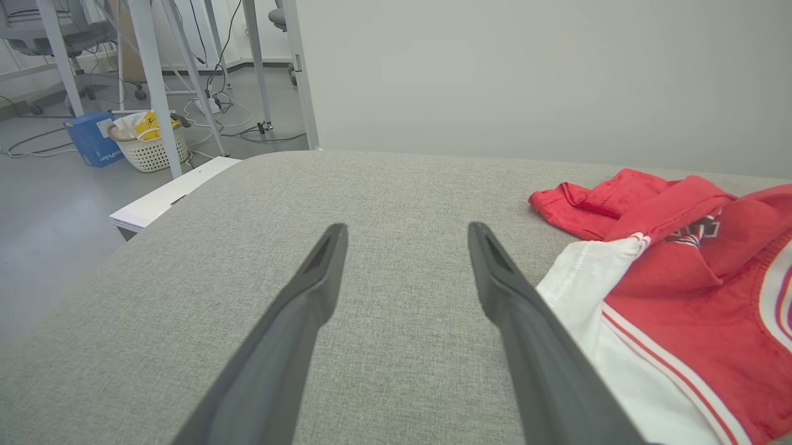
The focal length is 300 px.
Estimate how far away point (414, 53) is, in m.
0.589
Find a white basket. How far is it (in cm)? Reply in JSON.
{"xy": [144, 152], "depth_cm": 116.0}
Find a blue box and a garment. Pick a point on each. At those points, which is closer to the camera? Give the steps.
Blue box: pixel (86, 127), depth ≈ 117.5 cm
Garment: pixel (666, 292), depth ≈ 20.7 cm
Comparison: 20.7 < 117.5
Closer to the camera: garment
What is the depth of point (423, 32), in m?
0.564
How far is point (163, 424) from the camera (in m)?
0.166
